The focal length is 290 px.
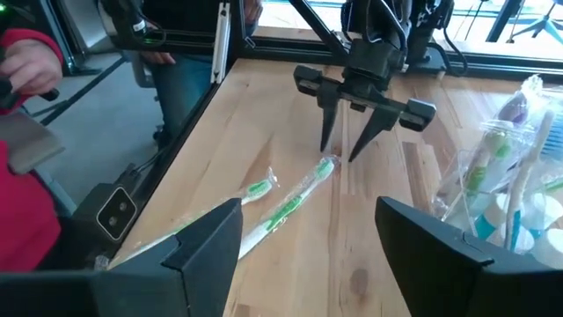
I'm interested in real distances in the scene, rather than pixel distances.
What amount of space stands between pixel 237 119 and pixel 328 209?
0.210 meters

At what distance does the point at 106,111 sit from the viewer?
5.819ft

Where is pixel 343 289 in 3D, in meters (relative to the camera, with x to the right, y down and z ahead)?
(0.053, 0.123, 0.268)

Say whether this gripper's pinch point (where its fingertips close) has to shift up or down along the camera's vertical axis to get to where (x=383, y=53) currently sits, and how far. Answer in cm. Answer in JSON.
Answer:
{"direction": "up", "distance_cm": 13.9}

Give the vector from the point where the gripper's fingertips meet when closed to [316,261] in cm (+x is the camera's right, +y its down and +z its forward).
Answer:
(1.9, 8.5, 17.8)

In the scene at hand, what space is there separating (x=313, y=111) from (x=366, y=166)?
0.138 metres

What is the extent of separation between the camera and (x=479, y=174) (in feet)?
0.756

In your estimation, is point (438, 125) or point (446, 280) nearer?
point (446, 280)

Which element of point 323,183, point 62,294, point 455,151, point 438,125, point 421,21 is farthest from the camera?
point 421,21

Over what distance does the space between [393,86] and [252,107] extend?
0.262 meters

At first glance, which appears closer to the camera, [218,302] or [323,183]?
[218,302]

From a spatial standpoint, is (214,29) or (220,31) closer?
(220,31)

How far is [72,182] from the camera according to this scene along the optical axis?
1.374 m

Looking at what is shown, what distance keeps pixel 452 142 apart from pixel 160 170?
0.414 meters

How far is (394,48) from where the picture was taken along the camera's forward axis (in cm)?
32.6

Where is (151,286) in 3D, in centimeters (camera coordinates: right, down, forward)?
(-2.2, 2.1, 4.7)

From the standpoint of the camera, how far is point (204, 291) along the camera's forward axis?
0.227 ft

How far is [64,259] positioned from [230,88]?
346 millimetres

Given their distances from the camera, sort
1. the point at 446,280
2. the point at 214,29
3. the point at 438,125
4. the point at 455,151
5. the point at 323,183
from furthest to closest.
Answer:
the point at 214,29
the point at 438,125
the point at 455,151
the point at 323,183
the point at 446,280

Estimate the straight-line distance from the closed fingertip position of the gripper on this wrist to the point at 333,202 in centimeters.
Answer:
23.8

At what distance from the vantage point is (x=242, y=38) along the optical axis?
1.861 ft

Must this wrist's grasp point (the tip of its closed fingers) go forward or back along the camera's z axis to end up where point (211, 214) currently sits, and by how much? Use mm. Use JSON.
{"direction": "back", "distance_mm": 21}

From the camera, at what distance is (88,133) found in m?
1.628

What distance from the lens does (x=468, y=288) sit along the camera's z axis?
0.200 ft

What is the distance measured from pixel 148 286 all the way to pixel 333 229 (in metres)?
0.285

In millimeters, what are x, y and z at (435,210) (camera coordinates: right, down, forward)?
(173, 61, 330)

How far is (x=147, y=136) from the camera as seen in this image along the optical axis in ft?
5.303
